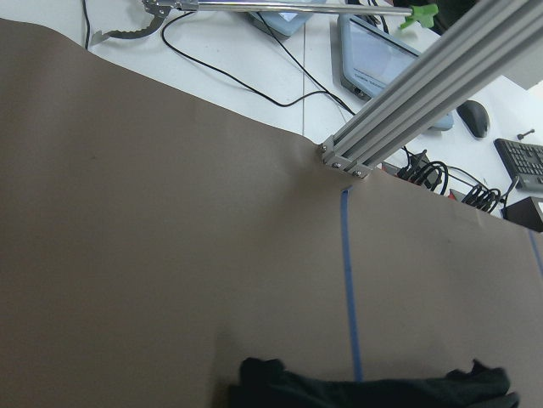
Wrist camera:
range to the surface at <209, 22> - 0.677 meters.
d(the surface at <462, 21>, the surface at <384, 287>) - 0.282 meters.
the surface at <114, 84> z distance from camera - 0.398 meters.
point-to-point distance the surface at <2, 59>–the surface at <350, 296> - 0.405 meters.
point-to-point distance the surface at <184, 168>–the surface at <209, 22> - 0.395 meters.
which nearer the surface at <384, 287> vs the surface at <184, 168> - The surface at <184, 168>.
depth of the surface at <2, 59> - 0.350 meters.
